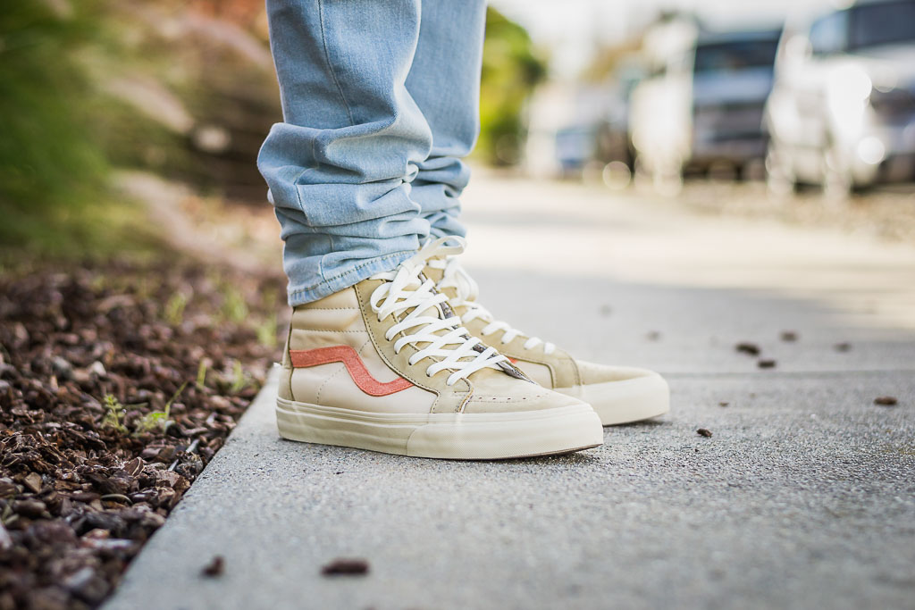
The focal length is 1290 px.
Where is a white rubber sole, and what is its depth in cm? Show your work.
Pixel: (444, 430)
Opposite edges: (276, 422), (603, 436)
Apparent size = √((603 - 276)² + (436 - 422)²) = 327 px
Actual size ≈ 28.5 cm
Distance from the camera = focal length × actual size / apparent size = 1290 × 28.5 / 327 = 112.4 cm
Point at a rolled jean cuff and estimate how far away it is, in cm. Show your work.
Pixel: (347, 278)
Opposite edges: (289, 301), (415, 251)
Apparent size = √((415 - 289)² + (301 - 251)²) = 136 px
Actual size ≈ 12.5 cm
Distance from the camera = focal length × actual size / apparent size = 1290 × 12.5 / 136 = 118.6 cm
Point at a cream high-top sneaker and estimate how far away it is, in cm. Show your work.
Pixel: (414, 380)
Opposite edges: (288, 341), (600, 434)
Apparent size = √((600 - 288)² + (434 - 341)²) = 326 px
Actual size ≈ 29.6 cm
Distance from the camera = focal length × actual size / apparent size = 1290 × 29.6 / 326 = 117.1 cm
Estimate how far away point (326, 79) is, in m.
1.168
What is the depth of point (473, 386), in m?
1.153
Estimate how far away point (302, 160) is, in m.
1.187
